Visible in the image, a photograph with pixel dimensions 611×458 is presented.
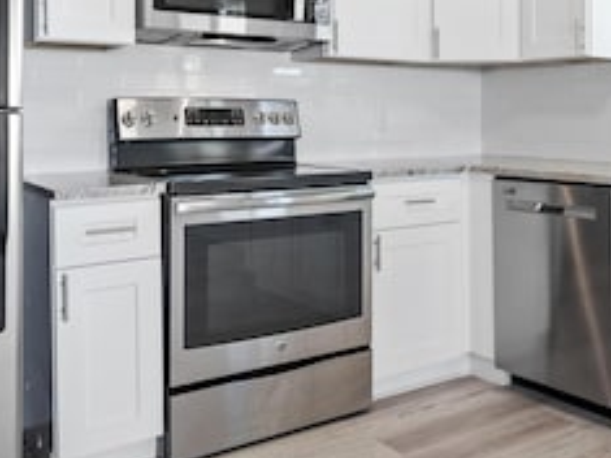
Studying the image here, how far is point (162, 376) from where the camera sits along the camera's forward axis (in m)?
2.76

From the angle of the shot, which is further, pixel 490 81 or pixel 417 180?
pixel 490 81

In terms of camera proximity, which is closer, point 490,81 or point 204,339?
point 204,339

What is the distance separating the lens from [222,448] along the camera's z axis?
286cm

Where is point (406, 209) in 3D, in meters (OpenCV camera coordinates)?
(0.41, -0.08, 3.19)

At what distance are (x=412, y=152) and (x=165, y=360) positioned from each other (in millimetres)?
1724

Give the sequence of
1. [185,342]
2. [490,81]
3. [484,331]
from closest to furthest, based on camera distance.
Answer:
[185,342]
[484,331]
[490,81]

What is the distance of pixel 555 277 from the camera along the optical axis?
9.79ft

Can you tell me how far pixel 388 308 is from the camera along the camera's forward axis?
3208 millimetres

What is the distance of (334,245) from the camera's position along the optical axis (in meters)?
3.01

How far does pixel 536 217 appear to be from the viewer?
9.97ft

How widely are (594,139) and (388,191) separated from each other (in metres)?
1.10

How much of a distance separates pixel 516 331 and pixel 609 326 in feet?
1.56

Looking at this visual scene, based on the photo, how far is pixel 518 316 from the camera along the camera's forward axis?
10.4 ft

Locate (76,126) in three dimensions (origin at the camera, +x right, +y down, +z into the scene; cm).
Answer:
(-83, -40, 317)

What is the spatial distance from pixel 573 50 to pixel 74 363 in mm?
2200

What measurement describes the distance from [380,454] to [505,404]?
0.64 meters

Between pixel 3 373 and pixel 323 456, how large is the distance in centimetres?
104

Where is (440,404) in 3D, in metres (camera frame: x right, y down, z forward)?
(0.54, 0.67, 3.19)

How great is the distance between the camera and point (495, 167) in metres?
3.21

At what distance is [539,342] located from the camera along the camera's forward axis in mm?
3104

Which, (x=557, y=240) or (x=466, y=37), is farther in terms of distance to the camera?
(x=466, y=37)

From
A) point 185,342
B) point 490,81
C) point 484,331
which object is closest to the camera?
point 185,342
